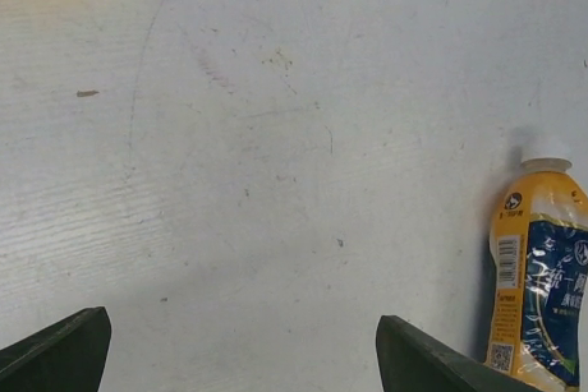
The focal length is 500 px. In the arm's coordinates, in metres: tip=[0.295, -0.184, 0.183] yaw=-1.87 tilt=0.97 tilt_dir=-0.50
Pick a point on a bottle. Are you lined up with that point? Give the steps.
Bottle: pixel (542, 234)
Where the gripper would land if lowered vertically: (177, 307)
Offset right in the picture ≈ 0.226 m
Offset up in the picture ≈ 0.049 m
Picture right, in the arm's axes = (cos(yaw), sin(yaw)) = (cos(-1.87), sin(-1.87)) = (-0.295, -0.956)
Picture up, in the arm's axes = (-sin(yaw), cos(yaw)) = (0.956, -0.295)
Move = offset right · picture right + offset up · picture up = 0.226 · (-0.295, -0.956) + 0.049 · (0.956, -0.295) = (-0.020, -0.231) m
New position = tip + move = (0.295, -0.184) + (-0.020, -0.231) = (0.275, -0.415) m
Distance to move = √((-0.020)² + (-0.231)²) = 0.232 m
Lined up (within 0.02 m)? 0.232 ≥ 0.02, so no
